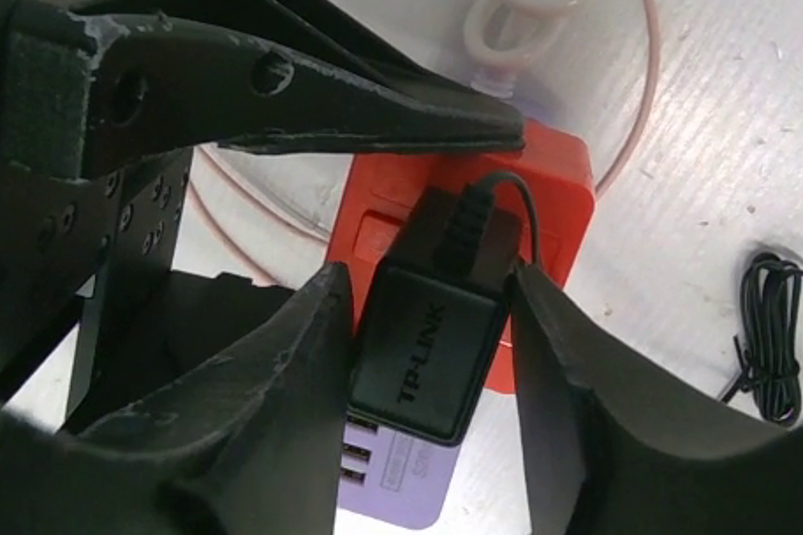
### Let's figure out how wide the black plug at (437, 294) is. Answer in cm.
2.4cm

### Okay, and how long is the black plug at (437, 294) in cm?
5.1cm

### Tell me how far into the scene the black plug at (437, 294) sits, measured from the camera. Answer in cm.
13.1cm

